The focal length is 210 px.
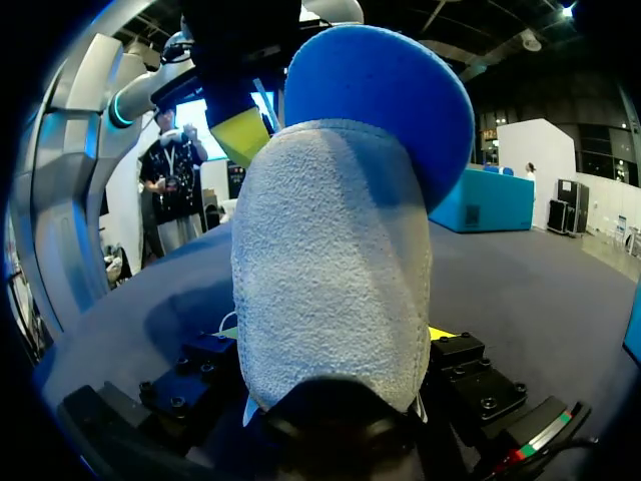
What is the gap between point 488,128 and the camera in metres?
4.070

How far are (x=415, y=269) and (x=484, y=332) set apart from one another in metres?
0.136

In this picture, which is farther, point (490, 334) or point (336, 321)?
point (490, 334)

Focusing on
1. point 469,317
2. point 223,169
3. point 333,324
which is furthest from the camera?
point 223,169

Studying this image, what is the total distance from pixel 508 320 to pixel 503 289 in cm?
6.3

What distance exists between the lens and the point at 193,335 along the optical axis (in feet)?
0.466

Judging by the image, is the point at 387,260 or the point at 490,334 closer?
the point at 387,260

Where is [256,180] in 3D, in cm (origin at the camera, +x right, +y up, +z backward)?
(-2.5, 2.1, -6.1)

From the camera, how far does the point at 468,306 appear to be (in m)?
0.168

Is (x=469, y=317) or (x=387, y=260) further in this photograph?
(x=469, y=317)

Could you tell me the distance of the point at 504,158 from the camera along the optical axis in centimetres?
365.2

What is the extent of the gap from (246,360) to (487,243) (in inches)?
16.77

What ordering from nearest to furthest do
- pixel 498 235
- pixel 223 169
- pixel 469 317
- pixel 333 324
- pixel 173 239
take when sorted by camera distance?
pixel 333 324
pixel 469 317
pixel 498 235
pixel 173 239
pixel 223 169

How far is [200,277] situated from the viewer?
255 millimetres

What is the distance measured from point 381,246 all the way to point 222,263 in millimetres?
316

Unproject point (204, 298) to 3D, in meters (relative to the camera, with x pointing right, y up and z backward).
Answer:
(-0.148, -0.059, -0.203)

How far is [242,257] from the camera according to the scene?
6.1 cm

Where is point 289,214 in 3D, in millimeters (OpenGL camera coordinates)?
(-12, 9, -58)

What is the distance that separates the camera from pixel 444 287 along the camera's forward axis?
0.682 feet

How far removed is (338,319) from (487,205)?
1.602 ft

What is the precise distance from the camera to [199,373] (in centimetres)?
5.5

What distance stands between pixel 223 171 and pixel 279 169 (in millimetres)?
4992

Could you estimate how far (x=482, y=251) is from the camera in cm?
29.5
